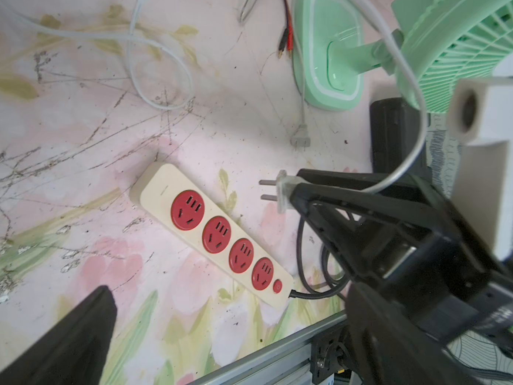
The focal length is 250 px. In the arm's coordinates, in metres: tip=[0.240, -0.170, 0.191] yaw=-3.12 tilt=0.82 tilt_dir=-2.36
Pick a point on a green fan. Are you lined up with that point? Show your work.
Green fan: pixel (493, 6)
Where the gripper would land if lowered straight down: (116, 223)
Error right in the image ≈ 0.235 m
Error up in the image ≈ 0.173 m
Image right, in the arm's axes = (cos(yaw), sin(yaw)) = (cos(-3.12), sin(-3.12)) = (-1.000, -0.022)
Image up, in the arm's axes = (-sin(yaw), cos(yaw)) = (0.022, -1.000)
Move = error right * image right + error up * image up = 0.235 * (-1.000, -0.022) + 0.173 * (0.022, -1.000) = (-0.231, -0.178) m
Goal = tip + move = (0.240, -0.170) + (-0.231, -0.178) = (0.009, -0.348) m
Distance to move = sqrt((-0.231)^2 + (-0.178)^2) = 0.292 m
Lined up (within 0.02 m)? 0.292 >= 0.02, so no
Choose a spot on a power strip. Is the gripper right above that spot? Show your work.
Power strip: pixel (163, 191)
Where the gripper would land if lowered straight down: (116, 223)
Error right in the image ≈ 0.034 m
Error up in the image ≈ 0.028 m
Image right, in the arm's axes = (cos(yaw), sin(yaw)) = (cos(-3.12), sin(-3.12)) = (-1.000, -0.022)
Image up, in the arm's axes = (-sin(yaw), cos(yaw)) = (0.022, -1.000)
Move = error right * image right + error up * image up = 0.034 * (-1.000, -0.022) + 0.028 * (0.022, -1.000) = (-0.033, -0.029) m
Goal = tip + move = (0.240, -0.170) + (-0.033, -0.029) = (0.207, -0.199) m
Distance to move = sqrt((-0.033)^2 + (-0.029)^2) = 0.044 m
Lined up (within 0.02 m)? 0.044 >= 0.02, so no
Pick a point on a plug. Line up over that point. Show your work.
Plug: pixel (299, 139)
Where the gripper would land if lowered straight down: (116, 223)
Error right in the image ≈ 0.256 m
Error up in the image ≈ 0.092 m
Image right, in the arm's axes = (cos(yaw), sin(yaw)) = (cos(-3.12), sin(-3.12)) = (-1.000, -0.022)
Image up, in the arm's axes = (-sin(yaw), cos(yaw)) = (0.022, -1.000)
Move = error right * image right + error up * image up = 0.256 * (-1.000, -0.022) + 0.092 * (0.022, -1.000) = (-0.254, -0.098) m
Goal = tip + move = (0.240, -0.170) + (-0.254, -0.098) = (-0.014, -0.268) m
Distance to move = sqrt((-0.254)^2 + (-0.098)^2) = 0.272 m
Lined up before the move (within 0.02 m)? 0.272 >= 0.02, so no
